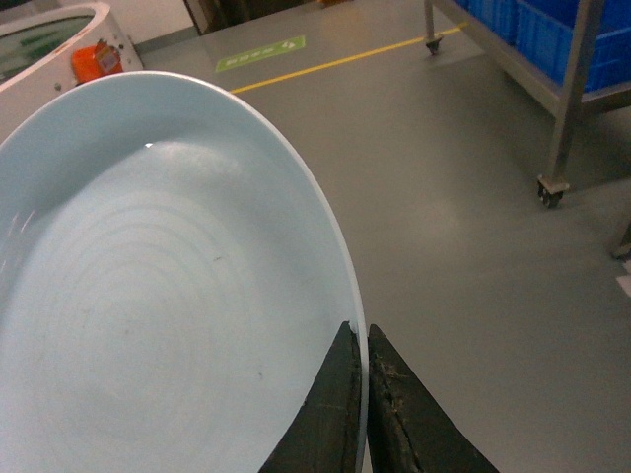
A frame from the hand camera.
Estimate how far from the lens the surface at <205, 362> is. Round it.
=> ~12 centimetres
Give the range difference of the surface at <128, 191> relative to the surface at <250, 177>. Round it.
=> ~2 centimetres
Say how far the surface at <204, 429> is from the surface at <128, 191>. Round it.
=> ~9 centimetres
